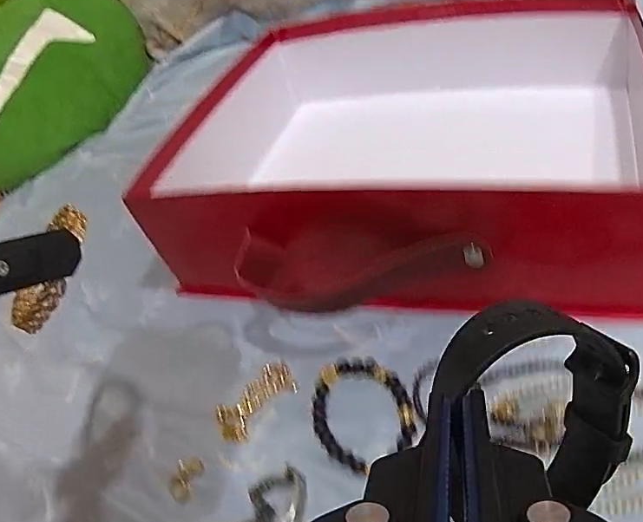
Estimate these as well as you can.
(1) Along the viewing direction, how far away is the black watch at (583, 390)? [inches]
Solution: 5.0 in
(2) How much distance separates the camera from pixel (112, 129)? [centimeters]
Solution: 67.6 cm
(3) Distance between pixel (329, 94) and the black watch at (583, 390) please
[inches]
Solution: 17.2 in
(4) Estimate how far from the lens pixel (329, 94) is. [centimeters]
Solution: 51.2 cm
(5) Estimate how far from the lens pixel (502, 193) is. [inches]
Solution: 8.9 in
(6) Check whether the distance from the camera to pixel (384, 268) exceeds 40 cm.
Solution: Nope
